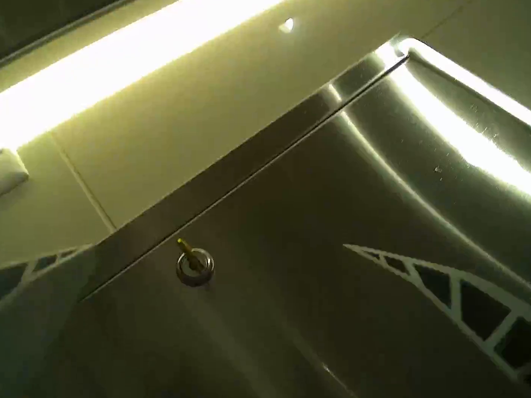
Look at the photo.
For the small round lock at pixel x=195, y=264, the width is 2 centimeters.
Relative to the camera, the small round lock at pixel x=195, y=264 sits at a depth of 21 centimeters.
